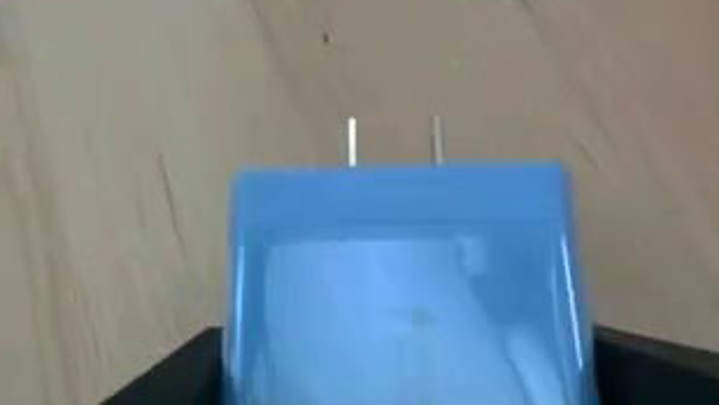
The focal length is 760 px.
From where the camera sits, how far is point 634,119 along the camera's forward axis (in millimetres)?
134

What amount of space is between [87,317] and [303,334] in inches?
2.02

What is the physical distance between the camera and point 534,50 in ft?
0.47

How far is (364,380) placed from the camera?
0.09 m

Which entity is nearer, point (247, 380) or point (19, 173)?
point (247, 380)

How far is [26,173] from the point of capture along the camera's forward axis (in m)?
0.14

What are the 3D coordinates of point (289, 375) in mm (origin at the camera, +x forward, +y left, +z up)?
(90, 9, -21)

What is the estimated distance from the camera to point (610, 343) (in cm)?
9.1

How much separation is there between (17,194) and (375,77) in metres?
0.07

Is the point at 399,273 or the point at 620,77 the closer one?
the point at 399,273

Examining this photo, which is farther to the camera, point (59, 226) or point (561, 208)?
point (59, 226)

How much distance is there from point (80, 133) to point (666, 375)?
113 mm

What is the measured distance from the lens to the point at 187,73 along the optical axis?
14.9 centimetres

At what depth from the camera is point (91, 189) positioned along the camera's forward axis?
0.14m

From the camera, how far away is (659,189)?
12.7 centimetres

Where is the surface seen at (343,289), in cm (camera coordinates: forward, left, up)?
(9.5, 0.2, -1.1)

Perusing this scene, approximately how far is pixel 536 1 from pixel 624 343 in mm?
82

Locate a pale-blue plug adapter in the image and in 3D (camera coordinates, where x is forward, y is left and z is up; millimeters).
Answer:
(403, 389), at (90, -5, -22)
